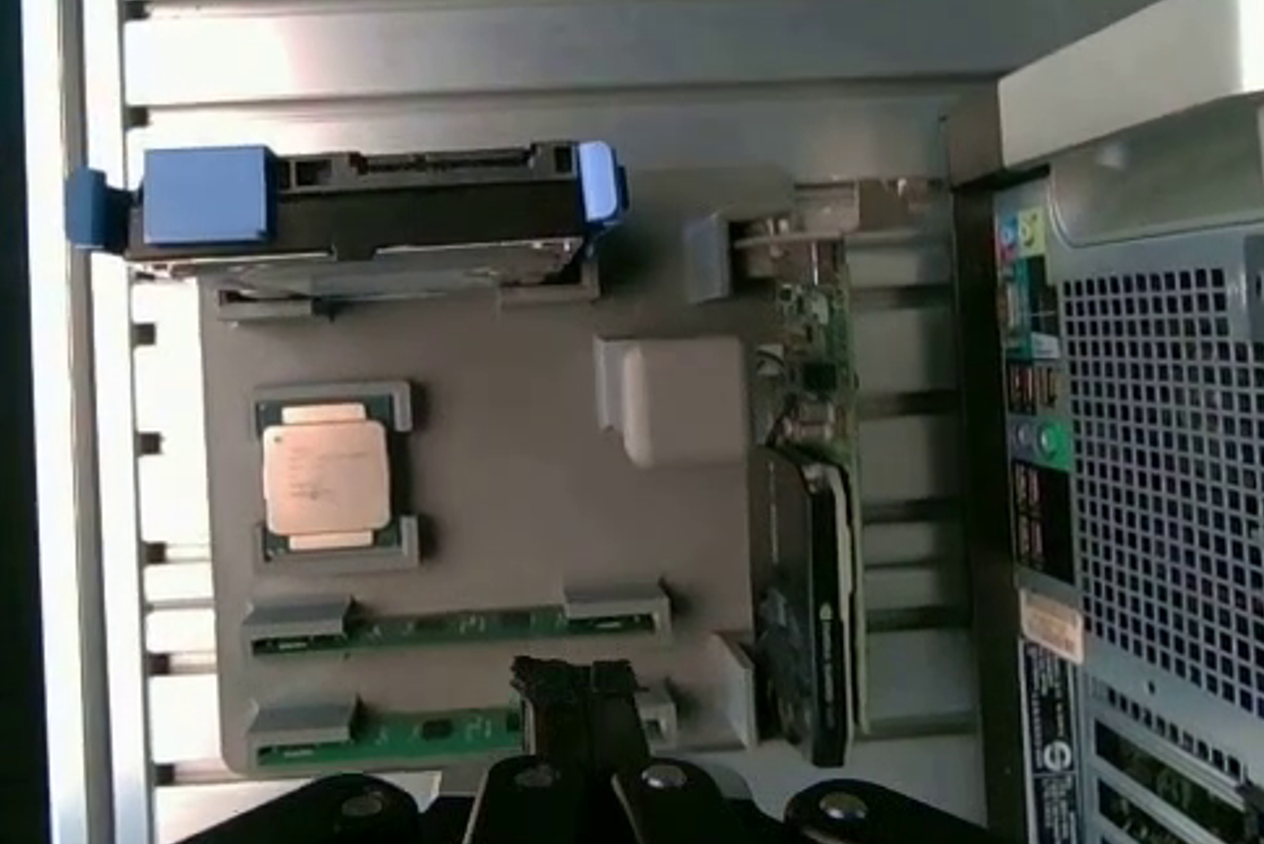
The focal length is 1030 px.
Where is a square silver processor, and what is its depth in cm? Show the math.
Position in the image: (325, 453)
Opposite edges: (323, 405), (330, 546)
Size in the image = √((330 − 323)² + (546 − 405)²) = 141 px
Actual size ≈ 4.9 cm
Depth = focal length × actual size / size in the image = 1030 × 4.9 / 141 = 35.8 cm
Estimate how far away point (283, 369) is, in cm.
36.9
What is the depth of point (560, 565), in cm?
36.9
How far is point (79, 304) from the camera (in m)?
0.379
